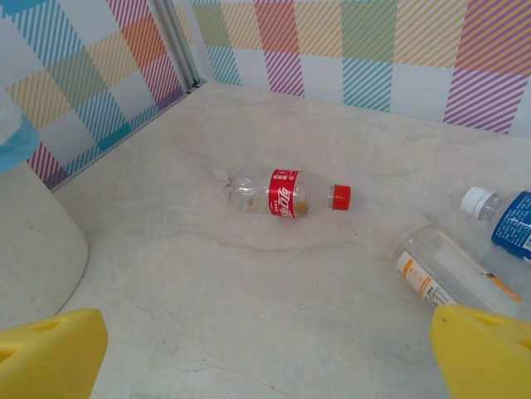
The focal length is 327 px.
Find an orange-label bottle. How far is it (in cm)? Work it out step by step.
Location: (435, 274)
Edges: (435, 306), (473, 260)
Size in pixels = √((473 - 435)² + (306 - 260)²) = 60 px
Physical size ≈ 5.4 cm
Distance from the camera = focal length · physical size / size in pixels = 327 · 5.4 / 60 = 29.4 cm
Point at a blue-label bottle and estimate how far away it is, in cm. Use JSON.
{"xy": [511, 220], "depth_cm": 30.0}
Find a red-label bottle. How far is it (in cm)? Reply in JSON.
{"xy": [286, 197], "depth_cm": 39.0}
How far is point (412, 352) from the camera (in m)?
0.290
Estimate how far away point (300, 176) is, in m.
0.397
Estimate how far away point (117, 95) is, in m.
0.724
